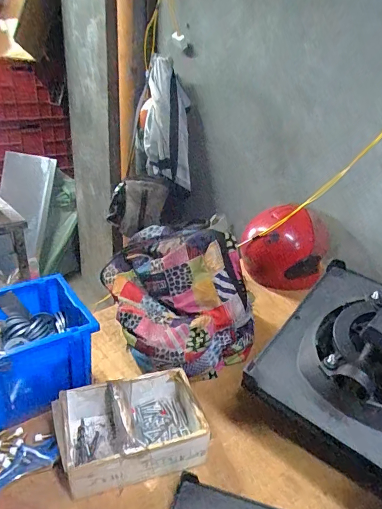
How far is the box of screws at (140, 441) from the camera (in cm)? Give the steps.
Edges: (58, 448), (202, 410)
True size ≈ 24.9 cm
Apparent size = √((202 − 58)² + (448 − 410)²) = 149 px
Focal length ≈ 390 px
Distance from the camera = focal length × true size ÷ apparent size = 390 × 24.9 ÷ 149 = 65.2 cm
